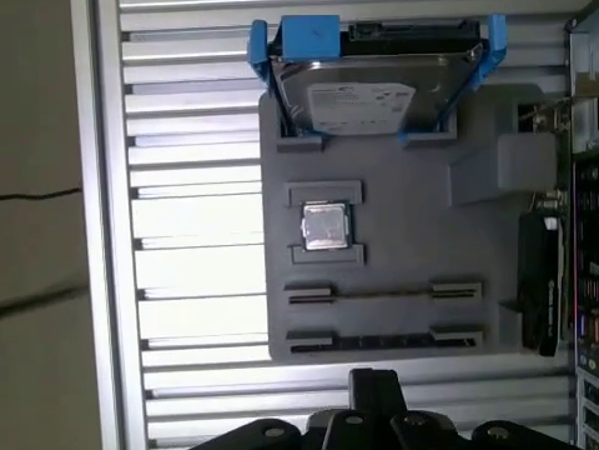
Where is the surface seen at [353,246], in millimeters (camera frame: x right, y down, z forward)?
(40, 16, 363)

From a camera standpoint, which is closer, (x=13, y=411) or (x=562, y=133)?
(x=562, y=133)

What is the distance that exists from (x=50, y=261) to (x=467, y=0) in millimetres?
1107

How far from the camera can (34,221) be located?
3.923ft

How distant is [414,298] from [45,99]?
1130 millimetres

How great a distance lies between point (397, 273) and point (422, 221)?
43mm

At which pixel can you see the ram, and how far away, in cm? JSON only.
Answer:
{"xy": [384, 341], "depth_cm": 36.7}

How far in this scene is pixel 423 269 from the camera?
0.368 metres

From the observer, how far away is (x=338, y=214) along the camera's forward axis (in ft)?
1.187

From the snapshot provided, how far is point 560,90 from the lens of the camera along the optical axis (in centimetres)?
37.0

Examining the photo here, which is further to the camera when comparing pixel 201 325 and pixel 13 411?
pixel 13 411

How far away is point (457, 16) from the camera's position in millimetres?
376

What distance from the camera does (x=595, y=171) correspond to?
0.328 m

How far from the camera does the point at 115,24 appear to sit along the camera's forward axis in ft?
1.291

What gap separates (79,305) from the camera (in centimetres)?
117.5

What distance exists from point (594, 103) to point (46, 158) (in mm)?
1173

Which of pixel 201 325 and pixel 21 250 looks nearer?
pixel 201 325

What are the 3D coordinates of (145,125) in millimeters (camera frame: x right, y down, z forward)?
(-117, -75, 392)
